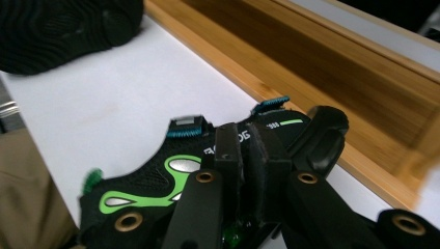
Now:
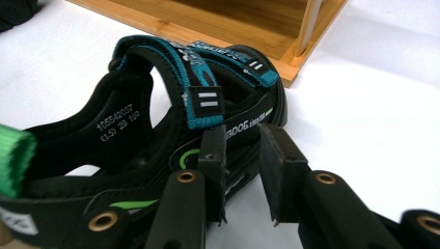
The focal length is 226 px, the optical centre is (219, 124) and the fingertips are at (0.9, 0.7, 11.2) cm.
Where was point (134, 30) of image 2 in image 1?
[233, 85]
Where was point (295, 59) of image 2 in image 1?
[415, 181]
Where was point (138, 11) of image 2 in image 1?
[237, 64]
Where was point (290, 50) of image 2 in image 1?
[408, 166]
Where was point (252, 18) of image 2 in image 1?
[360, 107]
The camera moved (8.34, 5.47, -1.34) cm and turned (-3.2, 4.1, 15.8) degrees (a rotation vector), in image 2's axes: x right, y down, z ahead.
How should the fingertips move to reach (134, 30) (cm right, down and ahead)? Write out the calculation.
In image 1: (233, 85)
Lens distortion: small
With the camera's turn undone = (233, 85) rotated by (3.2, -4.1, -15.8) degrees = (204, 72)
Disparity in x = 204 - 134 = 70 px
Pixels from centre = 204 - 219 = -15 px
Depth = (focal length · move right - pixels from centre · move ahead) / disparity = (226 · 8.34 - (-15) · (-1.34)) / 70 = (1884.84 - 20.1) / 70 = 1864.74 / 70 = 26.6 cm
Right of the camera = (x - centre x) · depth / focal length = (134 - 219) · 26.6 / 226 = -10.0 cm
Down from the camera = (y - centre y) · depth / focal length = (30 - 124) · 26.6 / 226 = -11.1 cm
From the fingertips = (right, down, depth) - fingertips = (-10.0, -11.1, 26.6) - (0.9, 0.7, 11.2) = (-10.9, -11.8, 15.4) cm
Is that point where the fingertips would close? no
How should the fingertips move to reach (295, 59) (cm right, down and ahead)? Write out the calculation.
In image 1: (415, 181)
Lens distortion: small
With the camera's turn undone = (415, 181) rotated by (3.2, -4.1, -15.8) degrees = (393, 115)
Disparity in x = 393 - 295 = 98 px
Pixels from centre = 393 - 219 = 174 px
Depth = (focal length · move right - pixels from centre · move ahead) / disparity = (226 · 8.34 - 174 · (-1.34)) / 98 = (1884.84 - (-233.16)) / 98 = 2118 / 98 = 21.6 cm
Right of the camera = (x - centre x) · depth / focal length = (295 - 219) · 21.6 / 226 = 7.3 cm
Down from the camera = (y - centre y) · depth / focal length = (59 - 124) · 21.6 / 226 = -6.2 cm
From the fingertips = (right, down, depth) - fingertips = (7.3, -6.2, 21.6) - (0.9, 0.7, 11.2) = (6.4, -6.9, 10.4) cm
Is that point where the fingertips would close? no
